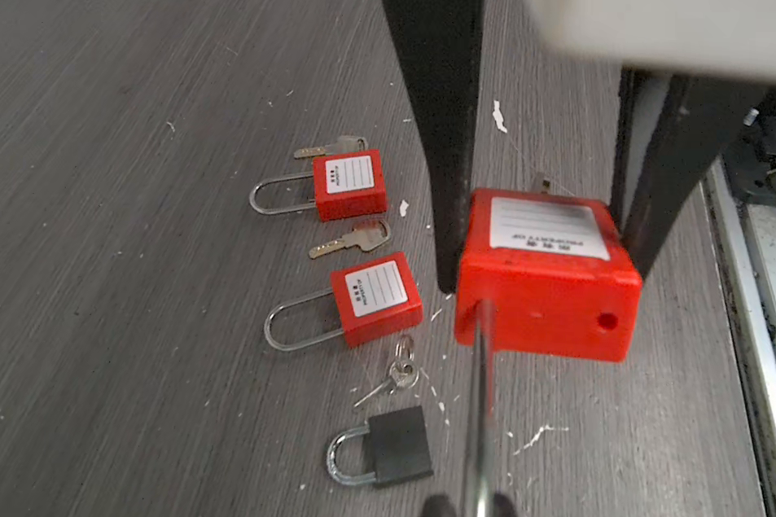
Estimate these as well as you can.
Scrolling through this picture from its lower end, which of the labelled red padlock located at (543, 262) or the small black padlock located at (396, 431) do you come across first? Format: JSON
=> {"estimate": "the small black padlock"}
If the key located at (348, 143) should be pushed away from the labelled red padlock located at (543, 262), do the fingers go on its left or right side in the camera image? Format: JSON
=> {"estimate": "right"}
An arm moving in from the image's right side grabs the first object it reaches horizontally. Which is it, the small black padlock located at (396, 431) or the labelled red padlock located at (543, 262)? Format: JSON
=> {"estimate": "the labelled red padlock"}
Scanning the photo bottom row first and moving up, which gets encountered later, the key located at (348, 143) or the labelled red padlock located at (543, 262)? Format: JSON
=> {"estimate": "the key"}
